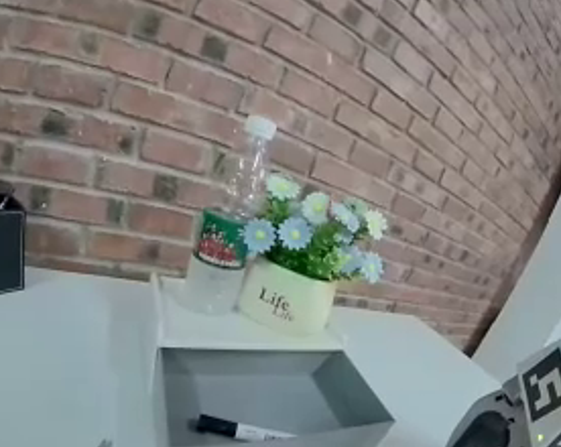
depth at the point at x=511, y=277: 1117 mm
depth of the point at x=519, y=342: 937 mm
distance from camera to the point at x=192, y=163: 528 mm
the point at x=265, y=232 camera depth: 332 mm
